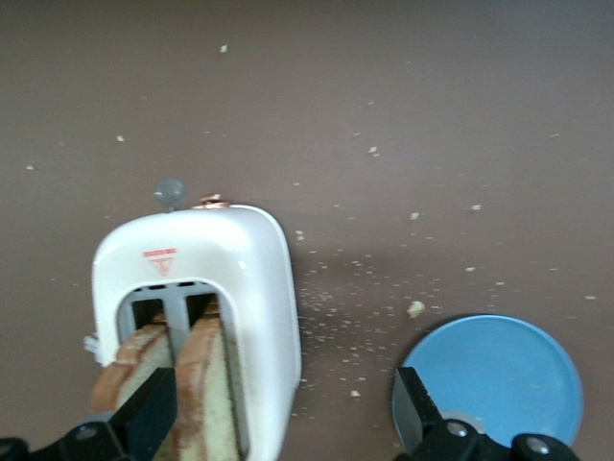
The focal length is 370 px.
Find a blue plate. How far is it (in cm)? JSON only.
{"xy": [493, 369], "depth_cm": 41.6}
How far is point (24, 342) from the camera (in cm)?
44.7
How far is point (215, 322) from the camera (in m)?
0.267
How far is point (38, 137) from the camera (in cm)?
42.6
